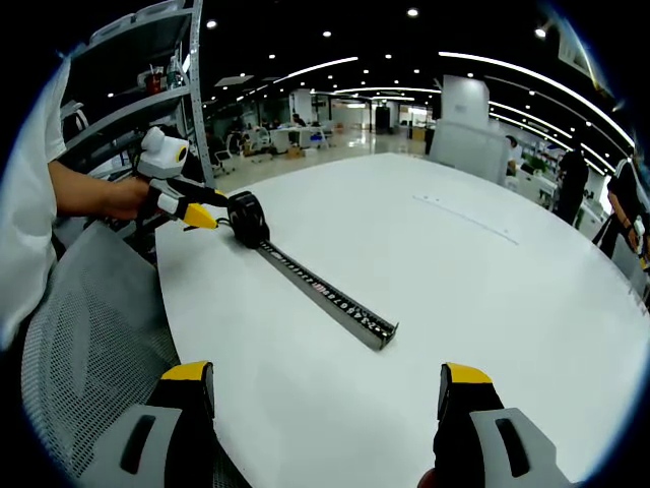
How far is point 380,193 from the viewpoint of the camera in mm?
503

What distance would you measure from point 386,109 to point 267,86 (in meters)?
3.344

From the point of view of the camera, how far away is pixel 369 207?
0.439 meters

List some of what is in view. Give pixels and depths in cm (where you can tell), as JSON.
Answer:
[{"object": "blade", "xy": [325, 295], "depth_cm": 24.3}, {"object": "grey mesh chair", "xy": [92, 337]}, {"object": "case", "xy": [246, 218], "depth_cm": 33.3}]

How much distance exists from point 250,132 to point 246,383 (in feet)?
18.801

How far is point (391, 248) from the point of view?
1.042 feet

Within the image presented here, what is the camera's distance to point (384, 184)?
56.2 centimetres

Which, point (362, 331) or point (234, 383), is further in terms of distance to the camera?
point (362, 331)

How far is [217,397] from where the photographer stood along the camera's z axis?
0.483ft

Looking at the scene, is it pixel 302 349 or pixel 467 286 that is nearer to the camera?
pixel 302 349

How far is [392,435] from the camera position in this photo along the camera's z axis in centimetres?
12.1

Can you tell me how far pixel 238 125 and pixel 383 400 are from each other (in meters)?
6.132

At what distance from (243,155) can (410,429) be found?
5584mm

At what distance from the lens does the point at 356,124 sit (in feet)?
16.828

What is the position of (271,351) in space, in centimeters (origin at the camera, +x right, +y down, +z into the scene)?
(-5.5, 9.1, 19.1)

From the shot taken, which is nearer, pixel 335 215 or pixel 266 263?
pixel 266 263

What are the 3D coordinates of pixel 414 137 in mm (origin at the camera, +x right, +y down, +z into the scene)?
(2287, -3182, 4735)

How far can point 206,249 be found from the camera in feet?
1.191
